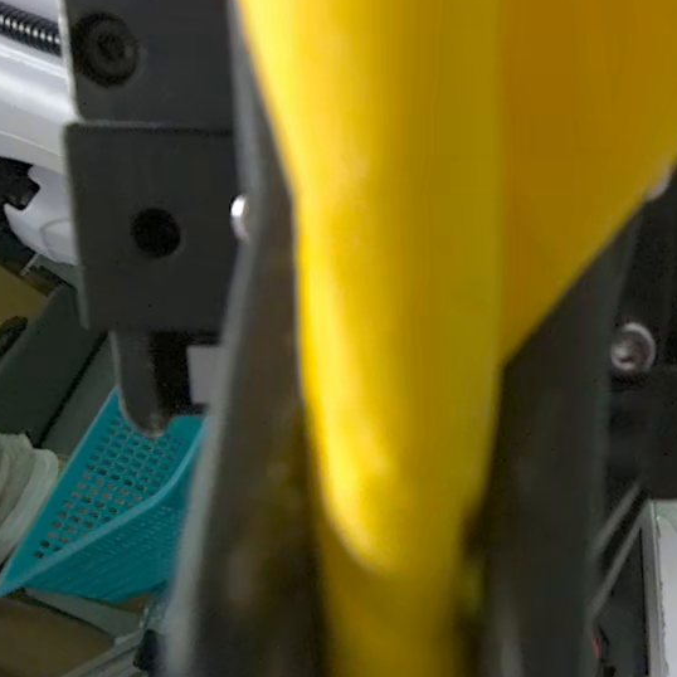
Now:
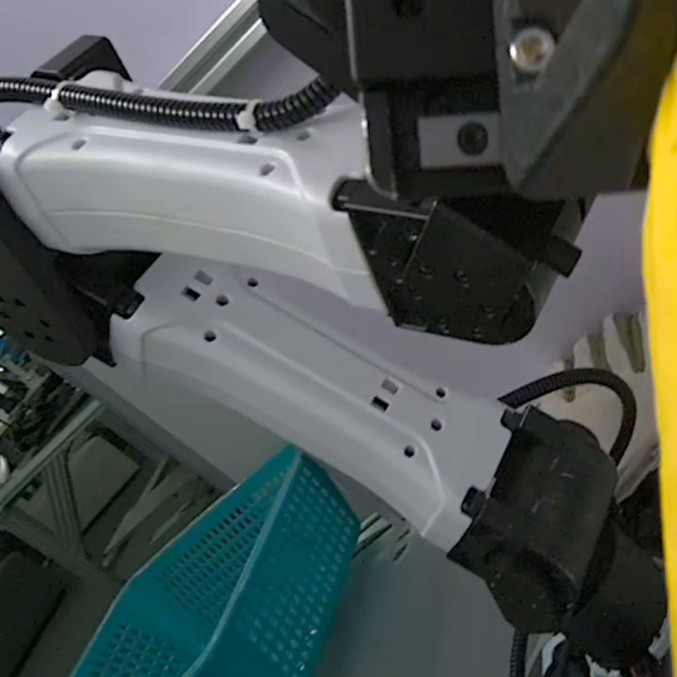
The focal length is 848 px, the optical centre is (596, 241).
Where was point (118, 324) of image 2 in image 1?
[14, 214]
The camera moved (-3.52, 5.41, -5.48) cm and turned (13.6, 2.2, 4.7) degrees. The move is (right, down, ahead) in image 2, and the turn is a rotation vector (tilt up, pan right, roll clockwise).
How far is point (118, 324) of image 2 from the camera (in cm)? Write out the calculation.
In image 1: (14, 214)
Lens distortion: small
Corrected for the turn = (14, 214) rotated by (-13.6, -2.2, -4.7) degrees = (-45, 472)
Disparity in x = -45 − 118 = -163 px
Pixels from centre = -45 − 596 = -641 px
Depth = (focal length × move right − pixels from centre × move ahead) ÷ disparity = (848 × (-3.52) − (-641) × (-5.48)) ÷ (-163) = (-2984.96 − 3512.68) ÷ (-163) = -6497.64 ÷ (-163) = 39.9 cm
